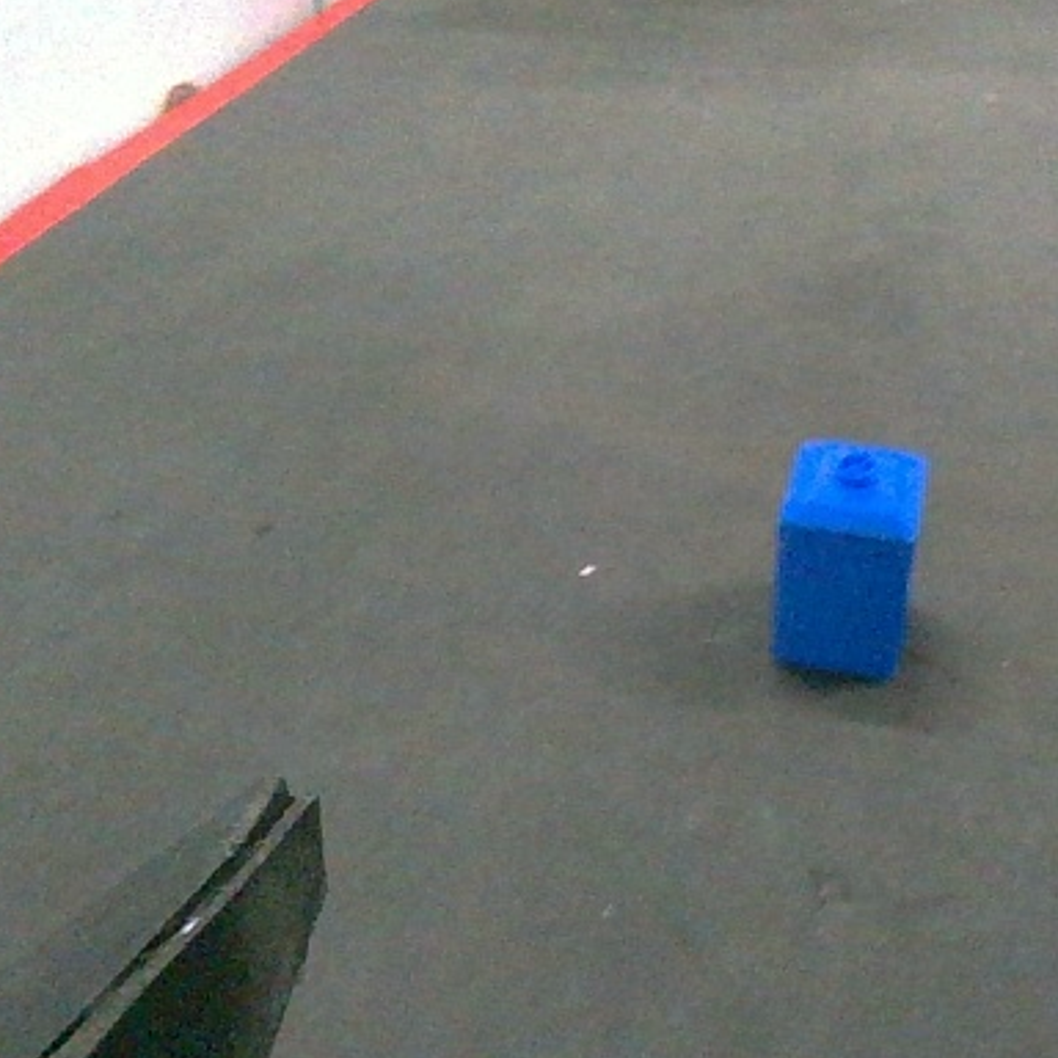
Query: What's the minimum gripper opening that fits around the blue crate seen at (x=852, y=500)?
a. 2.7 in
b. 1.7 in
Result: b
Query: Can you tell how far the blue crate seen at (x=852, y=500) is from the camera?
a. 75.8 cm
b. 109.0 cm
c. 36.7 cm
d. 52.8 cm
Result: c
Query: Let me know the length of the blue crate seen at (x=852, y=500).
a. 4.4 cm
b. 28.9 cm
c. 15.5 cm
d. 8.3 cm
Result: d
